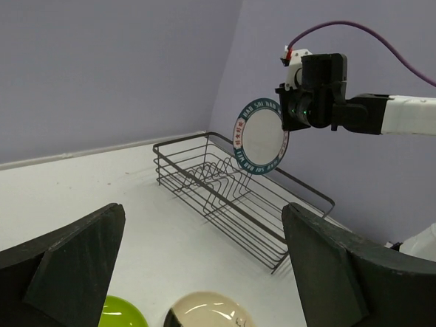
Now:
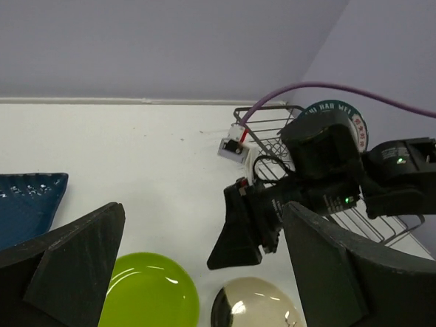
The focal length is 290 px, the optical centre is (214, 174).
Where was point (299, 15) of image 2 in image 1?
[193, 56]
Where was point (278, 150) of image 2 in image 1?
[202, 174]
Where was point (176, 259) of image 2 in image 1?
[119, 295]
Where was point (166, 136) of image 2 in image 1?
[92, 184]
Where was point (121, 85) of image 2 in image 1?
[37, 145]
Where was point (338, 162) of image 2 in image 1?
moved
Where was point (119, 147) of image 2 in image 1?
[44, 204]
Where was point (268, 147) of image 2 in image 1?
[192, 174]
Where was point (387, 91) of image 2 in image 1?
hidden
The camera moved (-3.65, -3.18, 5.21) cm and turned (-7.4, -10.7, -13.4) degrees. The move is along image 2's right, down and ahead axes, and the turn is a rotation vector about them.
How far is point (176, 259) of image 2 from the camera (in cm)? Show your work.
In image 1: (119, 295)
Lens distortion: small
Without the rotation = (119, 295) rotated by (7.4, 10.7, 13.4) degrees = (159, 232)
Shift in y = 232 - 259 = -27 px
Pixels from centre = 232 - 174 = 58 px
Depth = (focal length * move down - pixels from centre * move ahead) / shift = (290 * (-3.18) - 58 * 5.21) / (-27) = (-922.2 - 302.18) / (-27) = -1224.38 / (-27) = 45.3 cm
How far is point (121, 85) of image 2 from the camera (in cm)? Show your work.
In image 1: (37, 145)
Lens distortion: small
Without the rotation = (37, 145) rotated by (7.4, 10.7, 13.4) degrees = (115, 79)
Shift in x = 115 - 121 = -6 px, too small to triangulate
Estimated depth ~ 71.7 cm
